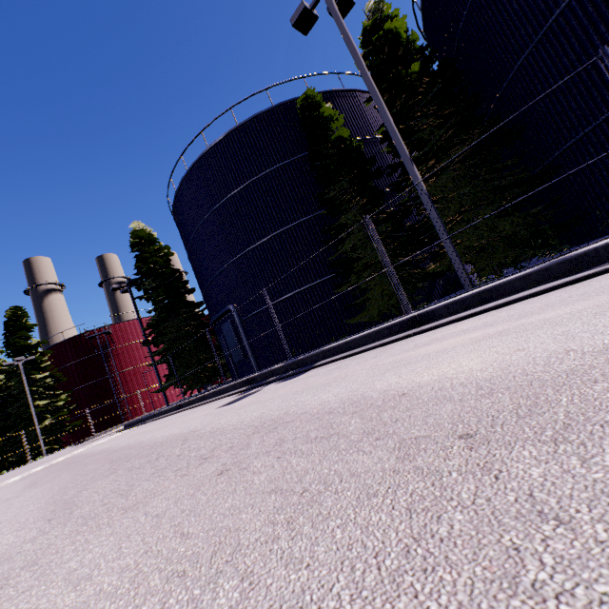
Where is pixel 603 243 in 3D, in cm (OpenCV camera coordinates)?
(324, -66, 329)

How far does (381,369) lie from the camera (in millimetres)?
2838

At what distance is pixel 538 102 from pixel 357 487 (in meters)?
13.3

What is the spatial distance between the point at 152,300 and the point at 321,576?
23999 millimetres

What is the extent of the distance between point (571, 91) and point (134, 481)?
1316cm

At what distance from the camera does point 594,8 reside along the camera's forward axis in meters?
7.57

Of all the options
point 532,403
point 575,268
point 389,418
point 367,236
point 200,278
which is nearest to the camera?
point 532,403

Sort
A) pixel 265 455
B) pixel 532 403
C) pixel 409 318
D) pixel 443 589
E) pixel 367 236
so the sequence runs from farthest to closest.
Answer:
pixel 367 236, pixel 409 318, pixel 265 455, pixel 532 403, pixel 443 589

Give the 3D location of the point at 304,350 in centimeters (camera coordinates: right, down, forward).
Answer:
(-2, 223, 1471)

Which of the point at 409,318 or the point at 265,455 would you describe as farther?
the point at 409,318

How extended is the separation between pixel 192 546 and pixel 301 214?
584 inches

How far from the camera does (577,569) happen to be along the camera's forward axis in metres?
0.46

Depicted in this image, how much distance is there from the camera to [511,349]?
5.75ft

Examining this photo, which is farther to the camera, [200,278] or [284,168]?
[200,278]

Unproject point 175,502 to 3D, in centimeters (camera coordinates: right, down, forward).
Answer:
(-63, 97, 149)

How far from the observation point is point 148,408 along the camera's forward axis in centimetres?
3781

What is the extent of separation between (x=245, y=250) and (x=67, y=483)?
42.8 ft

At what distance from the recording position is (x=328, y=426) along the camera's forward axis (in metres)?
1.71

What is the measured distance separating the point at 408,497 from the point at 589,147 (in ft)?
40.3

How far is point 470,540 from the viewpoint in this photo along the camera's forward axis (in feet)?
1.92

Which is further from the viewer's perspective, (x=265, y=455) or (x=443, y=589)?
(x=265, y=455)

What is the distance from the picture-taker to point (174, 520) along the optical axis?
127cm

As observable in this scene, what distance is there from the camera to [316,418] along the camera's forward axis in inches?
79.4
